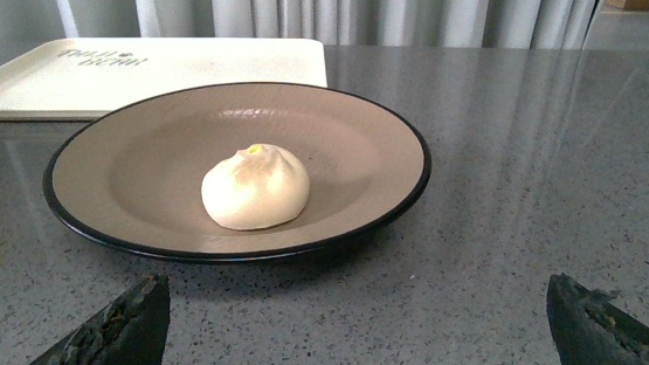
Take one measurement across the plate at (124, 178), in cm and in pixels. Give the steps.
Real size ≈ 21.2 cm
Opposite edges: (43, 185), (431, 159)
Apparent size = √((431 - 43)² + (185 - 159)²) = 389 px
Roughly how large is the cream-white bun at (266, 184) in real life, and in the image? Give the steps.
Real size ≈ 5.9 cm
Opposite edges: (203, 205), (306, 171)
Apparent size = √((306 - 203)² + (205 - 171)²) = 108 px
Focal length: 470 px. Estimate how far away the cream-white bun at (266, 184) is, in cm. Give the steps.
Distance = focal length × real size / apparent size = 470 × 5.9 / 108 = 25.7 cm
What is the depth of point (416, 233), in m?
0.291
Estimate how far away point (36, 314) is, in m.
0.231
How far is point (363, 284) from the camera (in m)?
0.250
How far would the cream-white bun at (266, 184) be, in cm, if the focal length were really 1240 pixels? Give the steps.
Distance = focal length × real size / apparent size = 1240 × 5.9 / 108 = 67.7 cm
